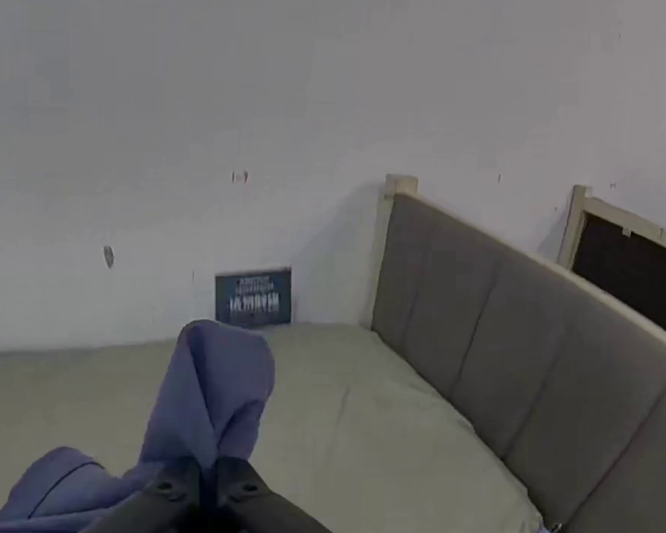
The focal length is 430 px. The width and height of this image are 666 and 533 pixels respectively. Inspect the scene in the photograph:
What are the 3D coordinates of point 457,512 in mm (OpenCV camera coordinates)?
(186, 321, 512)

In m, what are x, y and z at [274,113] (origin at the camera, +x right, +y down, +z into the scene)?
(-0.104, -0.302, 0.810)

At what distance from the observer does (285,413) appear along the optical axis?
2.234 feet

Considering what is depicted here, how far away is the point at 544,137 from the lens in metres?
1.179

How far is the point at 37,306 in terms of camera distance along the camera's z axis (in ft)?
2.373

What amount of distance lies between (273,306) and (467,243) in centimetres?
46.4

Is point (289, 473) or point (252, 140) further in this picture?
point (252, 140)

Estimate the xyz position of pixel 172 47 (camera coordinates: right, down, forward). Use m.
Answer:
(-0.268, -0.403, 0.675)

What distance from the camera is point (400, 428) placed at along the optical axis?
0.663 meters

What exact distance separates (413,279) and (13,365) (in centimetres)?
81.1

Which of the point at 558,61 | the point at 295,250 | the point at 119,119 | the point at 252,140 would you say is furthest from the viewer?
the point at 558,61

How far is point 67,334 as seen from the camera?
0.774 meters

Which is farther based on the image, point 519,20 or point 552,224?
point 552,224

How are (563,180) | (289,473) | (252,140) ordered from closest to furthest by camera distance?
(289,473) → (252,140) → (563,180)

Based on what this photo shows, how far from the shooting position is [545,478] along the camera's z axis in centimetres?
52.3

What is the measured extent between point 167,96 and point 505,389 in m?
0.752

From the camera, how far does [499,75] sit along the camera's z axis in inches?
40.23

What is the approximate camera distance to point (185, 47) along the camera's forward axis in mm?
685

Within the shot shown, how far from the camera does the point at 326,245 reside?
97.8cm

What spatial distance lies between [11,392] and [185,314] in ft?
1.329

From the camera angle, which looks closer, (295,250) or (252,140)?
(252,140)

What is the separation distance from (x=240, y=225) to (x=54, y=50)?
1.656ft

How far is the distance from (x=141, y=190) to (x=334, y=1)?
0.547m
